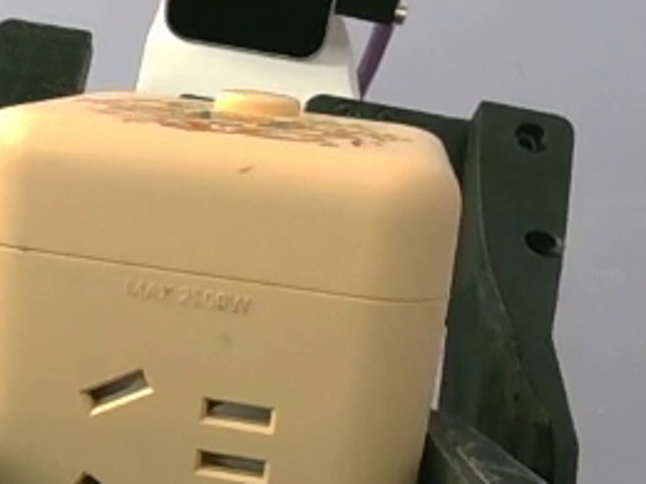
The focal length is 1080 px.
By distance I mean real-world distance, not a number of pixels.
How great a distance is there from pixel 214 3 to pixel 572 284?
531 millimetres

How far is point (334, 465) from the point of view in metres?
0.121

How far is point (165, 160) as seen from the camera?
11.7cm

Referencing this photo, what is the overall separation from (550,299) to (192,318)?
0.103 meters

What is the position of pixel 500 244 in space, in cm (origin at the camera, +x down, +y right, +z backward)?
(0.1, 3.4, -21.7)

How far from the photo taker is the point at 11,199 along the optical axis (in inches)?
4.69

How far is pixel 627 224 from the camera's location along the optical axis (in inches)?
29.37

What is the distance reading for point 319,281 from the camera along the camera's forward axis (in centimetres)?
11.8

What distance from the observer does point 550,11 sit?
0.704 meters

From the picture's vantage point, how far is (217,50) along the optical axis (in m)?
0.277

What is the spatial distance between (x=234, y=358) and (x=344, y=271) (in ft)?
0.051

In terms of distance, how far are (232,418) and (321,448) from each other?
1.1 centimetres

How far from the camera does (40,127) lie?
0.390 ft

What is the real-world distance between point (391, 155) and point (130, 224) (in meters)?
0.030

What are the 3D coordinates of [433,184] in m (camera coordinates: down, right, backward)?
(-0.006, 0.012, -0.120)

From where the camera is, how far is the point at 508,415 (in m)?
0.175

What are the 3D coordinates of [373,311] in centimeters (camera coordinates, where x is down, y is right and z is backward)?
(0.8, 0.5, -11.9)
